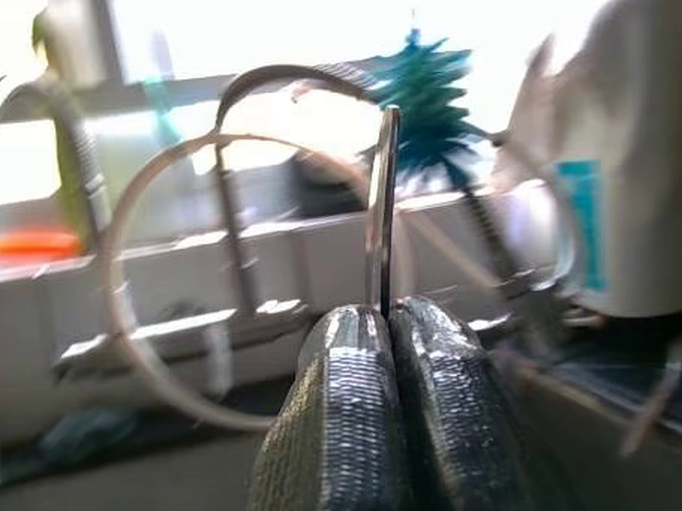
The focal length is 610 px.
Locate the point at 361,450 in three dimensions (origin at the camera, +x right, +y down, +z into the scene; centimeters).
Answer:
(0.2, 2.0, 6.0)

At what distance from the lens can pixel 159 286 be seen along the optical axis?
473mm

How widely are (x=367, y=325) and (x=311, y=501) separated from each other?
0.03 m

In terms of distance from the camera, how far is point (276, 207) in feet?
1.77

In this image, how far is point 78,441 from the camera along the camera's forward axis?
42.0 centimetres

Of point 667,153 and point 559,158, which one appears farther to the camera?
point 559,158

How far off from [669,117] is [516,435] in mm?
407

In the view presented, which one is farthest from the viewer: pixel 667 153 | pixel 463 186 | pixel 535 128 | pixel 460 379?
pixel 535 128

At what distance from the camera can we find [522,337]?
36.3cm

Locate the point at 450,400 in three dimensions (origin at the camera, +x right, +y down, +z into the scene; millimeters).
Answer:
(12, 16, 67)

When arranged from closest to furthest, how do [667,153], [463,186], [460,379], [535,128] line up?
[460,379] → [463,186] → [667,153] → [535,128]

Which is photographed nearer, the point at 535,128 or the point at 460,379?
the point at 460,379

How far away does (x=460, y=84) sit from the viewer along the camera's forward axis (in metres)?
0.34

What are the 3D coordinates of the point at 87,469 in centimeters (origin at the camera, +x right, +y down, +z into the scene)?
(-17.8, 15.1, 41.2)

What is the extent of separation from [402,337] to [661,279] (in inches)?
16.23

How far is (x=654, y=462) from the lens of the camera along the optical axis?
35.6 cm

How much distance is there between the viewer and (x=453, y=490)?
5.8 cm

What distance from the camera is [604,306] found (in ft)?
1.53

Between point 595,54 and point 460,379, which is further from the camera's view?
point 595,54

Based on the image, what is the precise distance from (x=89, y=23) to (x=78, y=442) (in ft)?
1.05

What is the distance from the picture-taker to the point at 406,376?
75 mm

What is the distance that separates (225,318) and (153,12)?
0.834ft
